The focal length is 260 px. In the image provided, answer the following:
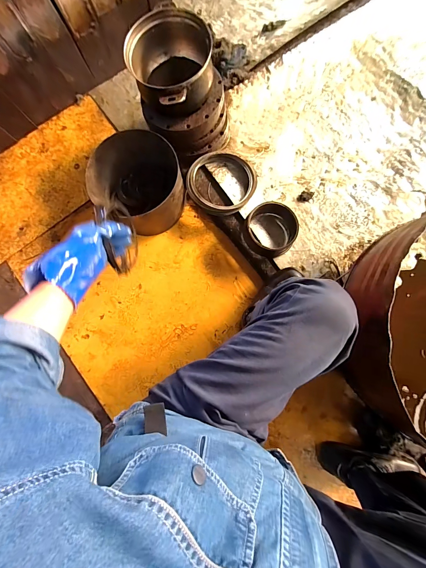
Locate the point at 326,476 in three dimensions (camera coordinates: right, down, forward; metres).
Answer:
(0.336, 0.568, 0.778)

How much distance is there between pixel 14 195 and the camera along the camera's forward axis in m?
0.952

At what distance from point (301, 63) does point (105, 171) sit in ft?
2.656

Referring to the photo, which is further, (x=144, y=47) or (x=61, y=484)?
(x=144, y=47)

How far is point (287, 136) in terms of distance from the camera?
36.84 inches

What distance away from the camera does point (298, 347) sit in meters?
0.384

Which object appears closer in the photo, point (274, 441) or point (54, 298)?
point (54, 298)

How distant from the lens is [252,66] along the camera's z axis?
3.175ft

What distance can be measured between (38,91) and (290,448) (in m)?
1.445

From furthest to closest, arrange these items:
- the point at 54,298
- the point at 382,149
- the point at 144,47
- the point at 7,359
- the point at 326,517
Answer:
the point at 382,149 > the point at 144,47 > the point at 326,517 > the point at 54,298 > the point at 7,359

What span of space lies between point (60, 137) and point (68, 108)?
129 millimetres

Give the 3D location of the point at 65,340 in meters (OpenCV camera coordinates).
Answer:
(-0.483, 0.185, 0.862)

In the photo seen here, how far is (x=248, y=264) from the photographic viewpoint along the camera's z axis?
86.5 cm

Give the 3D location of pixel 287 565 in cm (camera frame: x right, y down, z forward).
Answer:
(6.1, 23.0, 21.5)

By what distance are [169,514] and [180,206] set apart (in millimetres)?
780

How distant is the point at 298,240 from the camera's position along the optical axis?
32.95 inches

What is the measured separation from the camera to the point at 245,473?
0.891 feet

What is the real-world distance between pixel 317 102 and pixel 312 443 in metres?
1.147

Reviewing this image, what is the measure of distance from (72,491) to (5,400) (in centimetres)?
13.6

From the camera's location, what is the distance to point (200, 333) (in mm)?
848

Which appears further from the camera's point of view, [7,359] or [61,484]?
[7,359]

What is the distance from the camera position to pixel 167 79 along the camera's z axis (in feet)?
2.690

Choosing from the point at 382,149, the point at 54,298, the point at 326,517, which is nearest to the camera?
the point at 54,298
